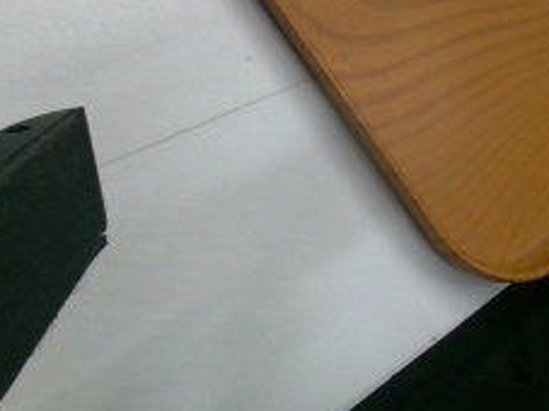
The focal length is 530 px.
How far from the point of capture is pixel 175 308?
0.530ft

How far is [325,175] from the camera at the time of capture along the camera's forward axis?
19.0 cm

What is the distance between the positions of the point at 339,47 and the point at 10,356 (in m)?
0.170

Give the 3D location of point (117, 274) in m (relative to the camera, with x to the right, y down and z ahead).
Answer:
(-0.046, 0.020, 0.162)

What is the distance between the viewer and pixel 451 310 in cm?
18.0

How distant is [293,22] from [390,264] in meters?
0.099

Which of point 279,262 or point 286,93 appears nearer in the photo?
point 279,262

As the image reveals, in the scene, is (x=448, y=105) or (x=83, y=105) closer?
(x=83, y=105)

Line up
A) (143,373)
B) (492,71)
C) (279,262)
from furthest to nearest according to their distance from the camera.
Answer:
1. (492,71)
2. (279,262)
3. (143,373)

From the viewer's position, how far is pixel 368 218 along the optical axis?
0.187 m

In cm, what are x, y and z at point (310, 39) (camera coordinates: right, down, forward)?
(1.5, -6.7, 20.6)

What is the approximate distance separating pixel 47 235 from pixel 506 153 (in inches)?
7.14

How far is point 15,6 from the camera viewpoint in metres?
0.188

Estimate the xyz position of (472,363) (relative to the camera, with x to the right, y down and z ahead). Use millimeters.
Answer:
(95, 76, 246)

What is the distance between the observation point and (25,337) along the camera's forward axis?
0.075 meters

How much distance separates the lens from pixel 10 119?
0.172 meters

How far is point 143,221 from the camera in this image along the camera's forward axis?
16.9 centimetres

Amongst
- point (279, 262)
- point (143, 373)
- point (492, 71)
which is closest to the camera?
point (143, 373)

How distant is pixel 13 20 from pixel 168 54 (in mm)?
53

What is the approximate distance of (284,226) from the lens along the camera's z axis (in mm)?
179

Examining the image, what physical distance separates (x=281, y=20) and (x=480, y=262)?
0.118m

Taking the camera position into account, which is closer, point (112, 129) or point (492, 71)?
point (112, 129)
